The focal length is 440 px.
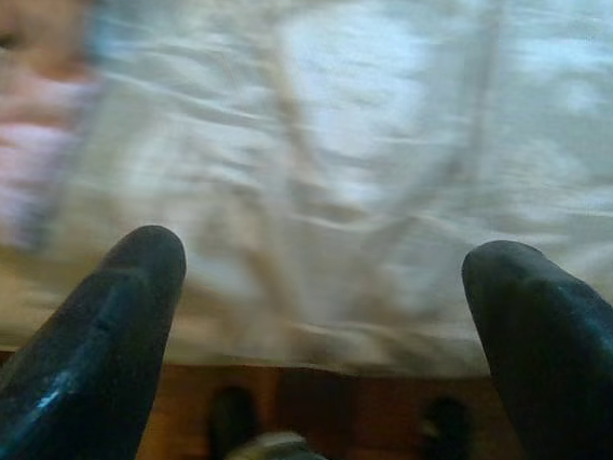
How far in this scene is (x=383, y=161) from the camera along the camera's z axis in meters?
0.259

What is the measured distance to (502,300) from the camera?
0.087m

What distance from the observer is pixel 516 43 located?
305 millimetres

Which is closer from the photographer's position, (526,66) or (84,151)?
(84,151)

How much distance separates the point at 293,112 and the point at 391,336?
147 millimetres

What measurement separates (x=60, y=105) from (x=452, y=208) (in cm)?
22.9

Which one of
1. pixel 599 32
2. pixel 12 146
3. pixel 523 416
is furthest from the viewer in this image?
pixel 599 32

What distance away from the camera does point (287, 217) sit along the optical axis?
24.4 centimetres

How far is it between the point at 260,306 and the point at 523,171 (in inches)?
7.46

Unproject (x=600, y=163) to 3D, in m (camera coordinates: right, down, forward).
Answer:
(0.197, -0.045, 0.295)

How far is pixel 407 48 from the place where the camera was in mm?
282

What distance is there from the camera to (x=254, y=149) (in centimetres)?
24.7

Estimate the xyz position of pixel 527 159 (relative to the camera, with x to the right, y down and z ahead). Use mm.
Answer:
(144, -46, 286)

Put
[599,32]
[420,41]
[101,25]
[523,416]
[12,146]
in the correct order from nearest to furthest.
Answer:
[523,416], [12,146], [101,25], [420,41], [599,32]

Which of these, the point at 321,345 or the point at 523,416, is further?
the point at 321,345

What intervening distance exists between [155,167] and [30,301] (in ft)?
0.333

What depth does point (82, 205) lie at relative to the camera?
0.226m

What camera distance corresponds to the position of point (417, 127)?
26.8 cm

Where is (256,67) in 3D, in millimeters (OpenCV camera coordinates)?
(-30, -97, 259)

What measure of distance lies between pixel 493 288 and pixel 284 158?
0.175 meters

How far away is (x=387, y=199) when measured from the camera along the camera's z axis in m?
0.257

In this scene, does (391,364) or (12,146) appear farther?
(391,364)

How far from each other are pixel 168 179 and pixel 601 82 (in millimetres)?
304
